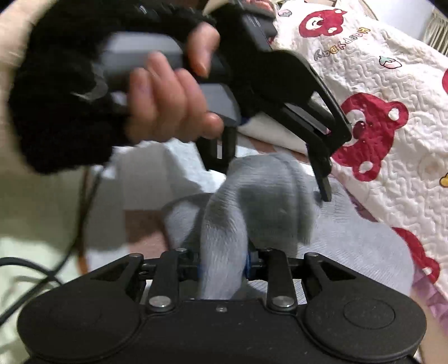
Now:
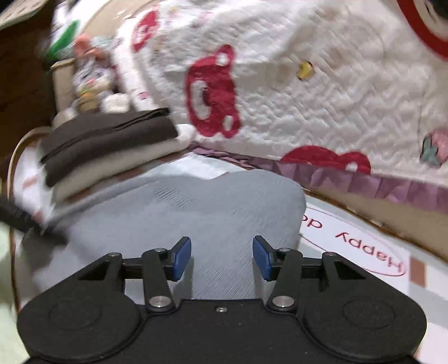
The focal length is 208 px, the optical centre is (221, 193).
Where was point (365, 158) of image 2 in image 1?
out of view
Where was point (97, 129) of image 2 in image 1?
hidden
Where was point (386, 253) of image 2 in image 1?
out of view
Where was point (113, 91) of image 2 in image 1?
hidden
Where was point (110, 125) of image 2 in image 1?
hidden
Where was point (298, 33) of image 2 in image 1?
out of view
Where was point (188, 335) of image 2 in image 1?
on the gripper
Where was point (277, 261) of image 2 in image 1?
on the gripper
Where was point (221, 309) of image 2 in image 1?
on the gripper
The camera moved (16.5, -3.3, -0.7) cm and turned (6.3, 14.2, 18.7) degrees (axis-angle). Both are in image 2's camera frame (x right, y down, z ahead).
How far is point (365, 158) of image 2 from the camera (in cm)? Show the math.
Match in image 1: out of view, so can't triangulate
Depth by eye ≈ 30.4 cm
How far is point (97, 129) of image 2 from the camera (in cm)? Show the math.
Match in image 1: hidden, so can't triangulate
Depth by eye ≈ 38.4 cm
